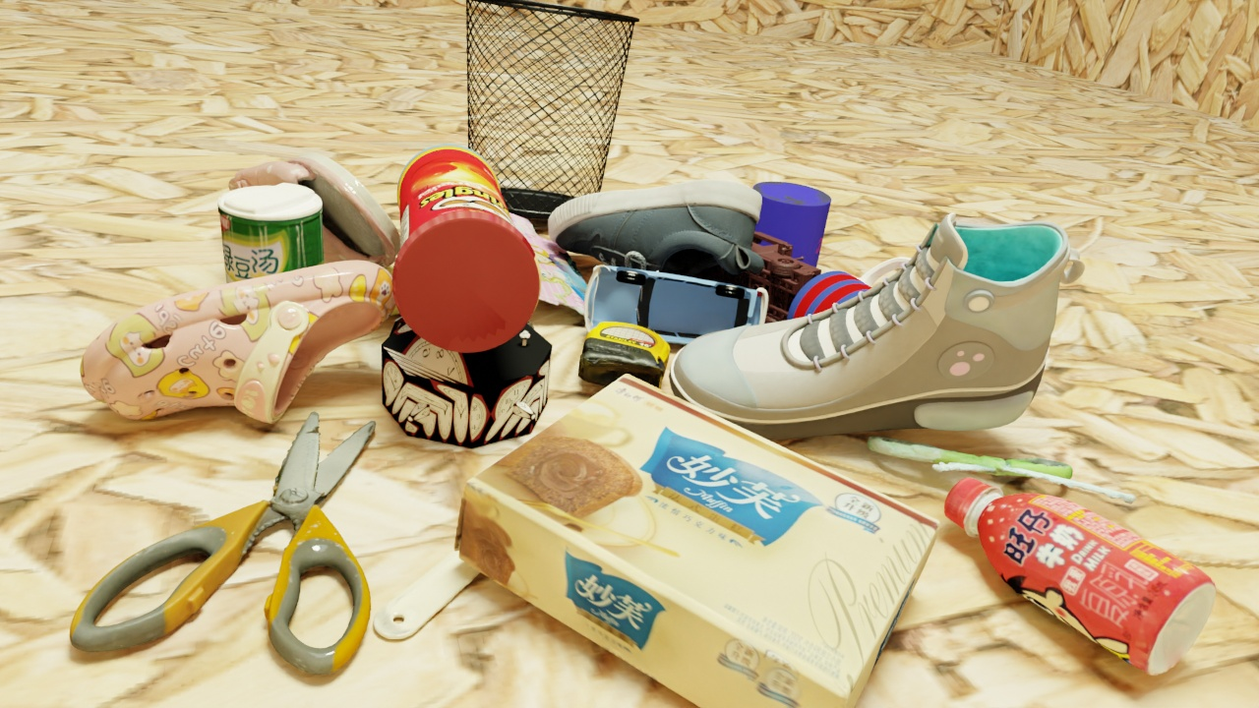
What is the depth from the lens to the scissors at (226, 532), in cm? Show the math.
Opposite edges: (74, 614), (369, 614)
True size across the view ~ 15.9 cm
Size in pixels = 369 - 74 = 295 px
Focal length ~ 900 px
Depth = focal length * true size / size in pixels = 900 * 15.9 / 295 = 48.5 cm
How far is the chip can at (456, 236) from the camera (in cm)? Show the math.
Opposite edges: (466, 148), (466, 353)
True size across the view ~ 14.0 cm
Size in pixels = 353 - 148 = 205 px
Depth = focal length * true size / size in pixels = 900 * 14.0 / 205 = 61.5 cm
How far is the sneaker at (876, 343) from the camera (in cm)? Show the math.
Opposite edges: (675, 356), (1052, 335)
True size across the view ~ 24.9 cm
Size in pixels = sqrt((1052 - 675)**2 + (356 - 335)**2) = 378 px
Depth = focal length * true size / size in pixels = 900 * 24.9 / 378 = 59.3 cm
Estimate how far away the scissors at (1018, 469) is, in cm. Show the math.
Opposite edges: (869, 449), (1133, 495)
True size across the view ~ 17.3 cm
Size in pixels = sqrt((1133 - 869)**2 + (495 - 449)**2) = 268 px
Depth = focal length * true size / size in pixels = 900 * 17.3 / 268 = 58.1 cm
